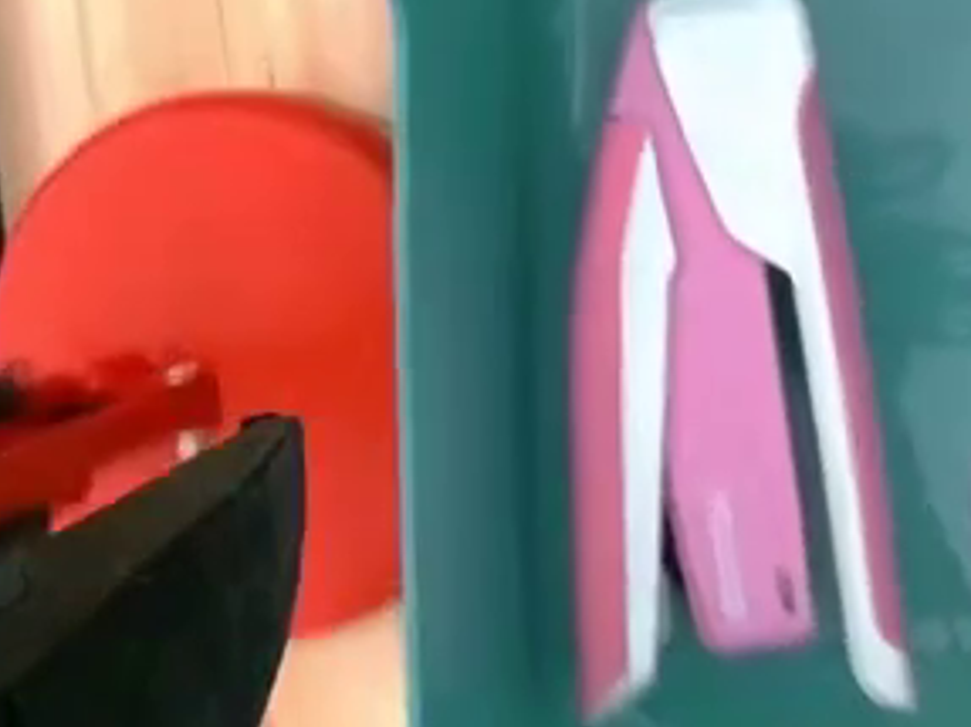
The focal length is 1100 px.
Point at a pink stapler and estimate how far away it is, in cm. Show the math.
Pixel: (708, 201)
Edges: (572, 356), (860, 346)
Span in pixels = sqrt((860 - 572)^2 + (356 - 346)^2) = 288 px
Physical span ≈ 6.1 cm
Distance = focal length * physical span / span in pixels = 1100 * 6.1 / 288 = 23.3 cm
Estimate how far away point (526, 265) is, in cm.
26.3
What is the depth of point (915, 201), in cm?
26.0
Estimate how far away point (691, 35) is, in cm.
23.4
